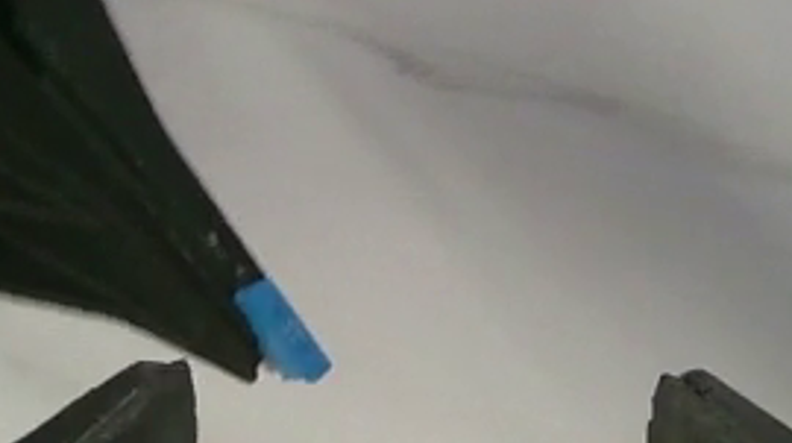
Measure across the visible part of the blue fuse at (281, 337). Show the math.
Real span ≈ 1.9 cm
Endpoints: (247, 288), (311, 379)
Span in the image = √((311 − 247)² + (379 − 288)²) = 111 px
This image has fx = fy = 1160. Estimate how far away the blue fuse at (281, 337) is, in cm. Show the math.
Depth = focal length × real span / span in the image = 1160 × 1.9 / 111 = 19.9 cm
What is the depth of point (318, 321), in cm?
42.5
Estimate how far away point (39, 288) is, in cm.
21.8
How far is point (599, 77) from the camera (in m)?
0.448
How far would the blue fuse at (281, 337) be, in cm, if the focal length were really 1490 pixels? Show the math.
Depth = focal length × real span / span in the image = 1490 × 1.9 / 111 = 25.5 cm
